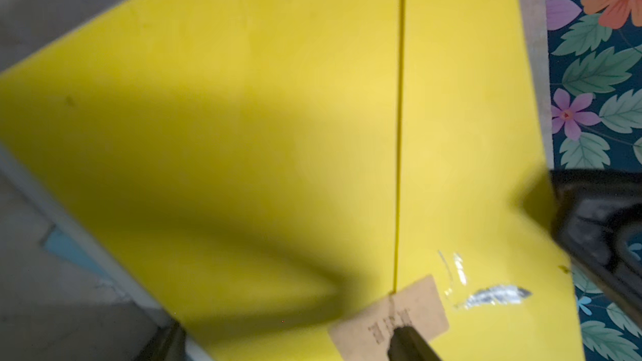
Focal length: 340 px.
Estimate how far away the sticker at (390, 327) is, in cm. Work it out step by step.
Physical span ≈ 3.6 cm
Edge pixels: (340, 354), (441, 301)
Span in the image = sqrt((441 - 340)^2 + (354 - 301)^2) = 114 px
Depth = focal length * physical span / span in the image = 340 * 3.6 / 114 = 10.7 cm
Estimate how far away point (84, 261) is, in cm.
8.3
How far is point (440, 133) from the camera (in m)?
0.090
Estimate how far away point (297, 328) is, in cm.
10.1
